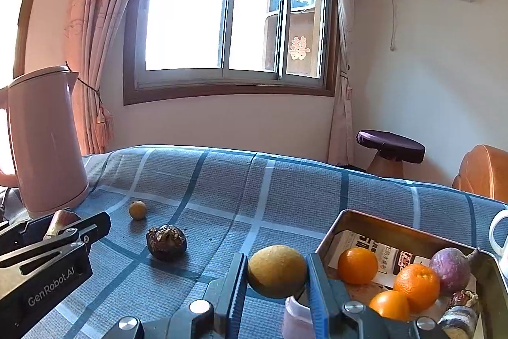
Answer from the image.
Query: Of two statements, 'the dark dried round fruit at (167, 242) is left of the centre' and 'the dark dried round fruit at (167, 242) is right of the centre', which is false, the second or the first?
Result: the second
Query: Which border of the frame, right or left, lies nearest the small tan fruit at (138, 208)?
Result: left
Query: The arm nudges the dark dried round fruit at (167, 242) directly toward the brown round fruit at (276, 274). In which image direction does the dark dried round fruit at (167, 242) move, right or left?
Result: right
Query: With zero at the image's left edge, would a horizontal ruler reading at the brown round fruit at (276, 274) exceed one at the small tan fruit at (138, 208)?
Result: yes
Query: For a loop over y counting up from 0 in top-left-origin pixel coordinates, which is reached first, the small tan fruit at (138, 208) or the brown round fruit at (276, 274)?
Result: the small tan fruit
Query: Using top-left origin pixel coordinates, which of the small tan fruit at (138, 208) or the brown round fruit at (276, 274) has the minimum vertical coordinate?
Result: the small tan fruit
